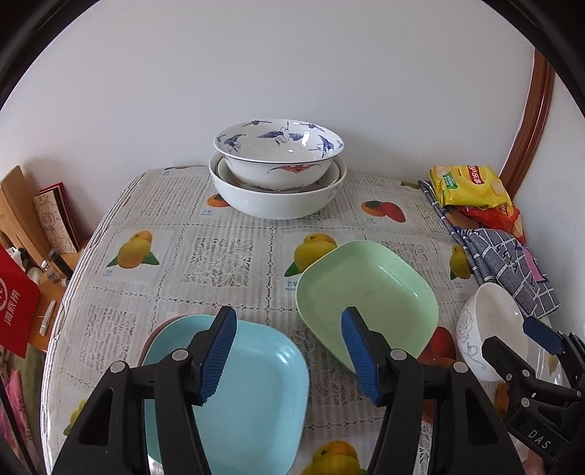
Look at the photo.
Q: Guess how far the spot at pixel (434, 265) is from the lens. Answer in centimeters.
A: It's about 28.1 centimeters away.
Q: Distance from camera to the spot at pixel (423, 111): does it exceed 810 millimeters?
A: no
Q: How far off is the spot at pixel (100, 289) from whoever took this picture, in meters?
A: Approximately 0.211 meters.
